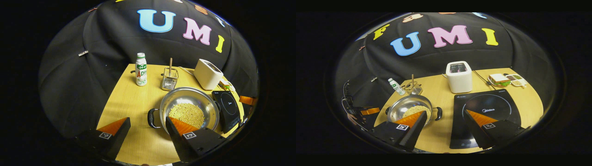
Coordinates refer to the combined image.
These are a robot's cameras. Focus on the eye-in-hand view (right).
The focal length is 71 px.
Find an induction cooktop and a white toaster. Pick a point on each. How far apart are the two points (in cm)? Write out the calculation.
Induction cooktop: at (485, 112), depth ≈ 20.9 cm
White toaster: at (459, 76), depth ≈ 30.7 cm
Offset across the image ≈ 18.6 cm
Depth offset = 30.7 - 20.9 = 9.8 cm
Total distance = √(offset across the image² + depth offset²) = √(18.6² + 9.8²) = 21.0 cm
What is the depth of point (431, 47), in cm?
48.9
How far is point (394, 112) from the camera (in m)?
0.311
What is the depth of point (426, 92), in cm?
46.7
